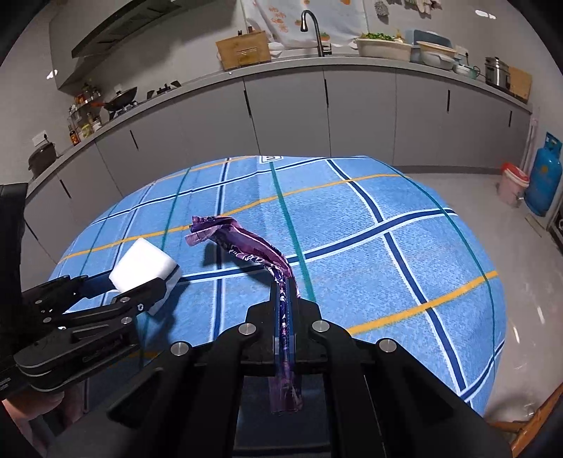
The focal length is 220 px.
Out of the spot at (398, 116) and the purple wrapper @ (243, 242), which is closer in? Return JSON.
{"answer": "purple wrapper @ (243, 242)"}
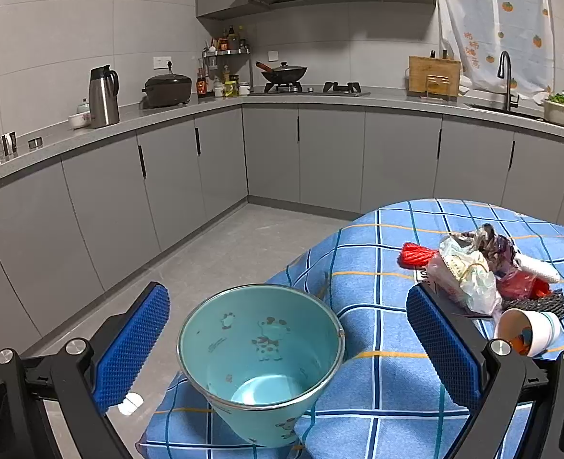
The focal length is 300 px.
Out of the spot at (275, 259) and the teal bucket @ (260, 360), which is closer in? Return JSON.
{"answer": "teal bucket @ (260, 360)"}
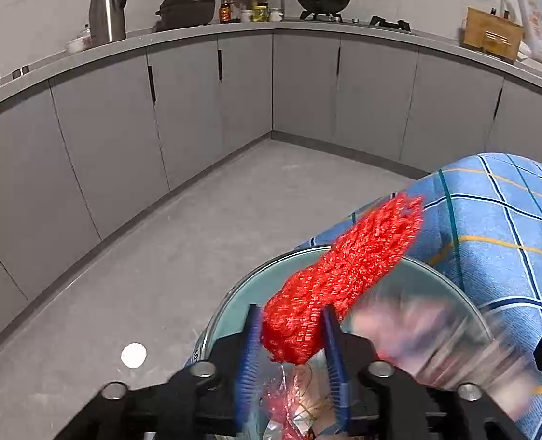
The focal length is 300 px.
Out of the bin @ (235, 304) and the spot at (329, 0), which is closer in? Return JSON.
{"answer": "bin @ (235, 304)"}
